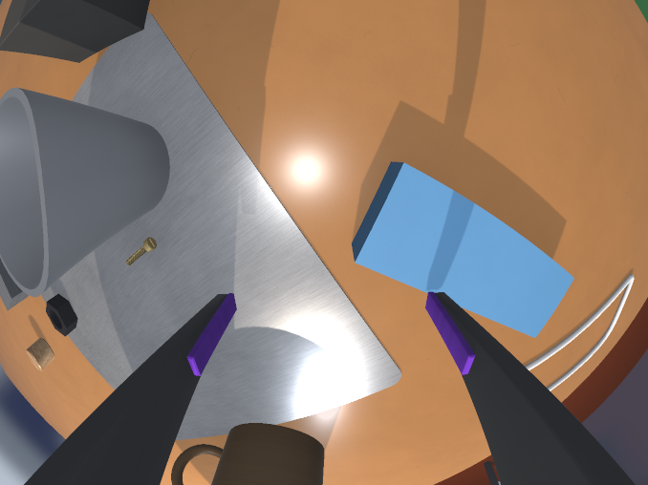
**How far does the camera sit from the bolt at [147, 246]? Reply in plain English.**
Looks like 4.7 inches.

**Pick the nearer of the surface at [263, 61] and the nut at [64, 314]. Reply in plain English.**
That would be the surface at [263, 61].

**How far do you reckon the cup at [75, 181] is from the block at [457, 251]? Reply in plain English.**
It's about 5.4 inches.

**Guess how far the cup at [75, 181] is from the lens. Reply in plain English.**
The camera is 2.0 inches from the cup at [75, 181].

